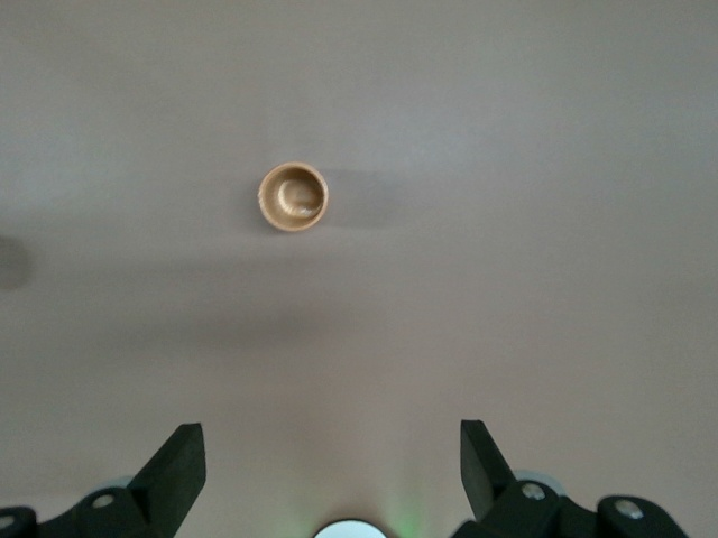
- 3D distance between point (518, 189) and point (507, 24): 0.229 meters
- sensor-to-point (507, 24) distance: 0.595 meters
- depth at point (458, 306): 0.670 meters
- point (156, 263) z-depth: 0.645 meters
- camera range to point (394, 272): 0.658 meters
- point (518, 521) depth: 0.094 meters
